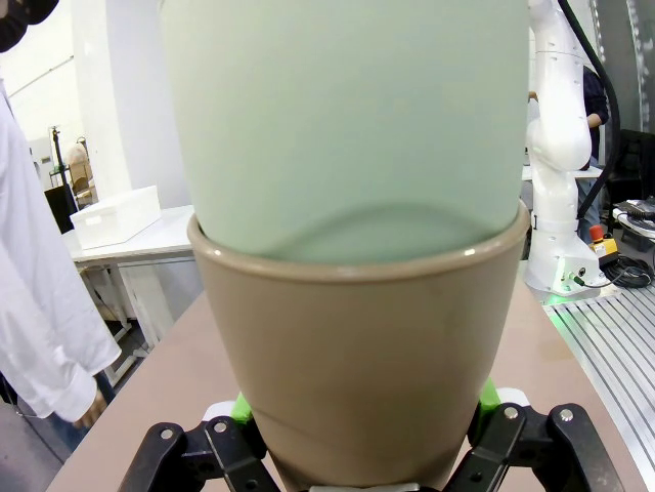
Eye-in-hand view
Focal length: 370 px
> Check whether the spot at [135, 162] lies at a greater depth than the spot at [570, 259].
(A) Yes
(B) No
(A)
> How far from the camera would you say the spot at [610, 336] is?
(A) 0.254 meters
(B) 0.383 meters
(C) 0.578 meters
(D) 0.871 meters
(C)
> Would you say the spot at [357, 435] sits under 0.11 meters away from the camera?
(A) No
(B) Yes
(B)
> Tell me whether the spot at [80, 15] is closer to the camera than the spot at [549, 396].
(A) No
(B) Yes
(A)
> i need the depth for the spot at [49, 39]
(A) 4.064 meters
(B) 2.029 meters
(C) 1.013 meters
(B)
